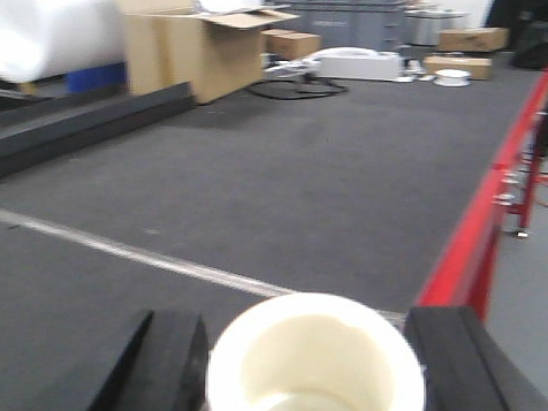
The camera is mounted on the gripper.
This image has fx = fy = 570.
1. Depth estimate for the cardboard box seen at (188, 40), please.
I'd estimate 157 centimeters.
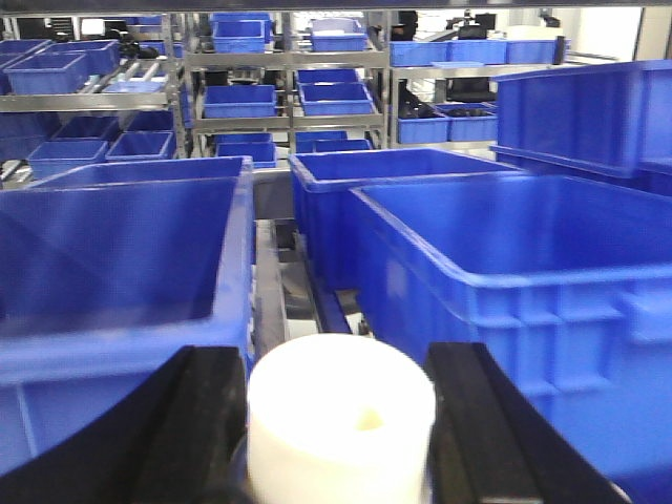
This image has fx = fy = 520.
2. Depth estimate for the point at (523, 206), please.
I'd estimate 75 centimeters.
